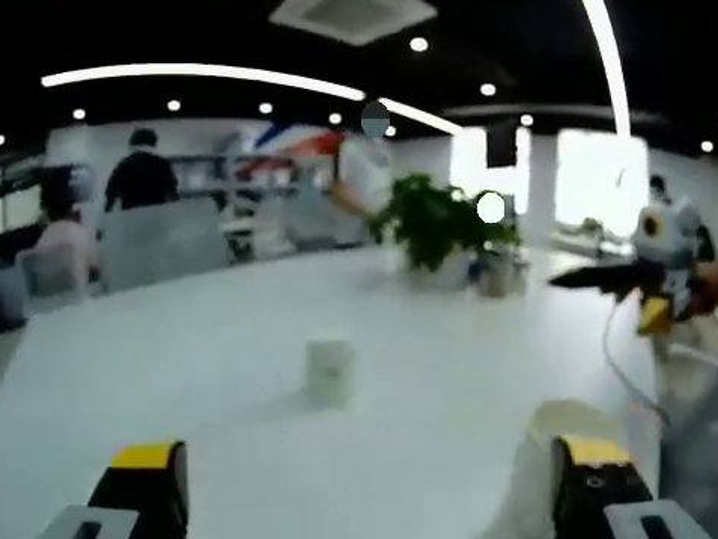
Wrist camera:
Of the pair the surface at <420, 369> and the potted green plant at <437, 223>, the one farther out is the potted green plant at <437, 223>.
Measured from the camera, the white table at <223, 389> is 14.6 in away.
Between the surface at <285, 276> and the small white paper cup at <328, 371>, the one that comes first in depth is the small white paper cup at <328, 371>.
The straight-line distance between the small white paper cup at <328, 371> and the white table at <223, 389> is 6.0 in.
Depth comparison of the small pot at <497, 271> and the surface at <112, 392>: the farther is the small pot at <497, 271>.
From the viewpoint of this photo, the surface at <461, 164> is 233.3 in away.
